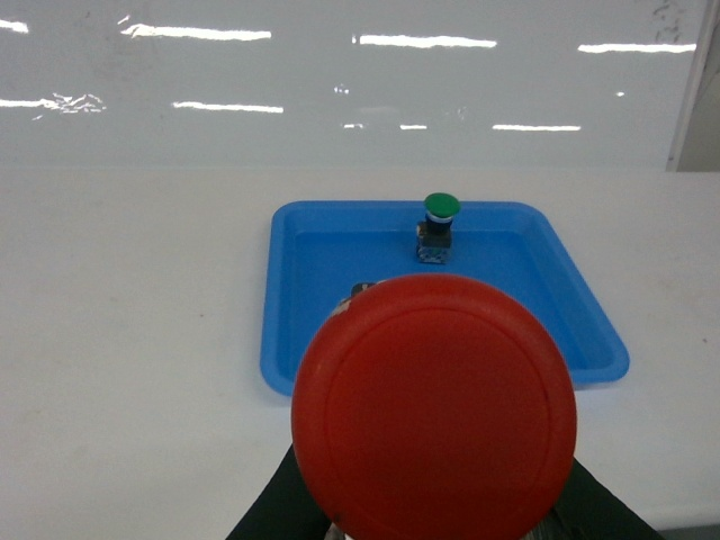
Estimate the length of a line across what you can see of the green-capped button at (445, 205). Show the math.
Actual size ≈ 3.6 cm
Opposite edges: (425, 205), (459, 205)
Size in the image = 459 − 425 = 34 px
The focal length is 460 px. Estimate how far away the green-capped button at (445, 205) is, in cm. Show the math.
Distance from the camera = focal length × actual size / size in the image = 460 × 3.6 / 34 = 48.7 cm
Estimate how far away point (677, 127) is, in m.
0.73
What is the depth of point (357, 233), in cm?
54.4
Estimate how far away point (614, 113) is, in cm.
70.3
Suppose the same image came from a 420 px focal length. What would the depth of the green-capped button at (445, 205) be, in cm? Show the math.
Distance from the camera = focal length × actual size / size in the image = 420 × 3.6 / 34 = 44.5 cm
